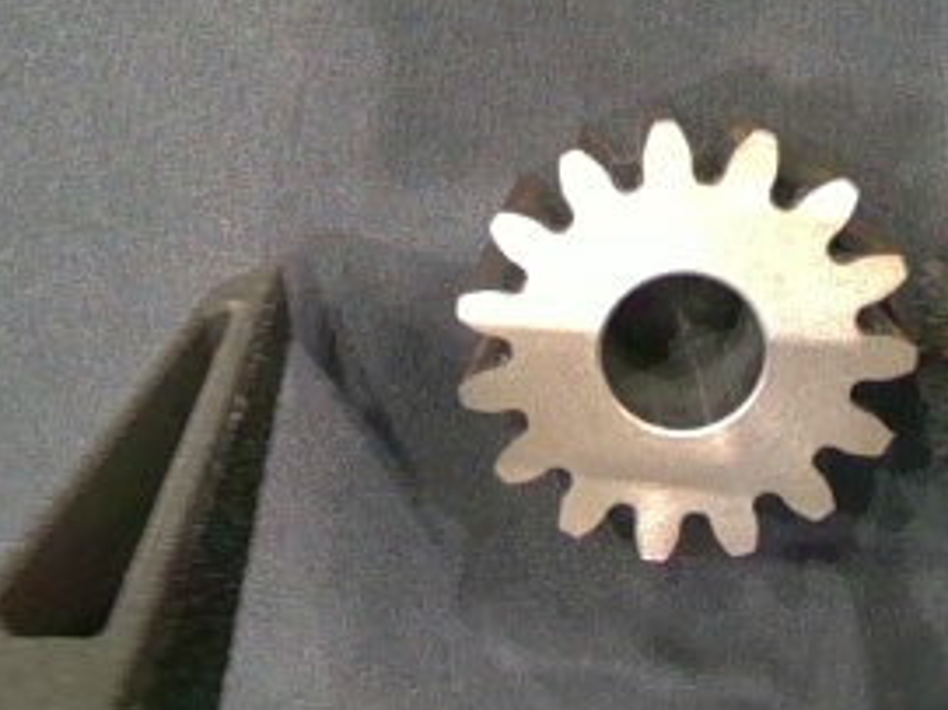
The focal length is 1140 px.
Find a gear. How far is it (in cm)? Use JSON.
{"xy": [683, 337], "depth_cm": 12.4}
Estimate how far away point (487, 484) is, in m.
0.136
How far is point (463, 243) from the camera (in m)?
0.128
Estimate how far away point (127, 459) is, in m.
0.094
